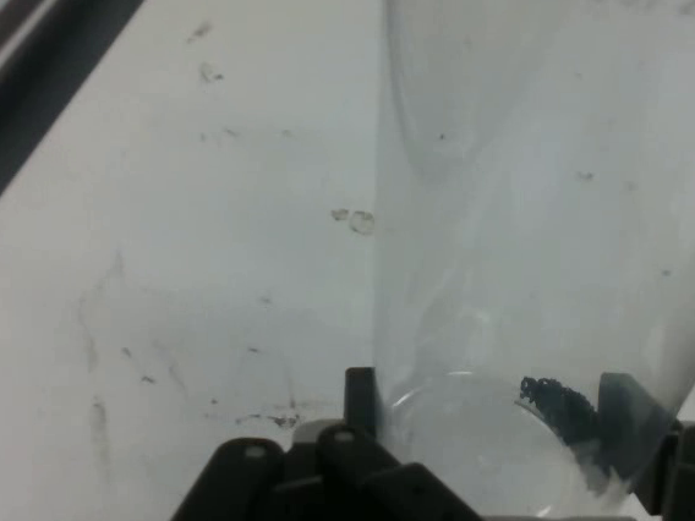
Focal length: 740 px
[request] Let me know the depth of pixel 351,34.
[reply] approximately 39.9 centimetres
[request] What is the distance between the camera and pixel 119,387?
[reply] approximately 27.1 centimetres
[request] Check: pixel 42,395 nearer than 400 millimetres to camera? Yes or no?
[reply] yes
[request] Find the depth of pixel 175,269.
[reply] approximately 30.4 centimetres
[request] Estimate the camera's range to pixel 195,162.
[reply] approximately 34.2 centimetres
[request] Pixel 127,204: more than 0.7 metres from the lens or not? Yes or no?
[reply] no
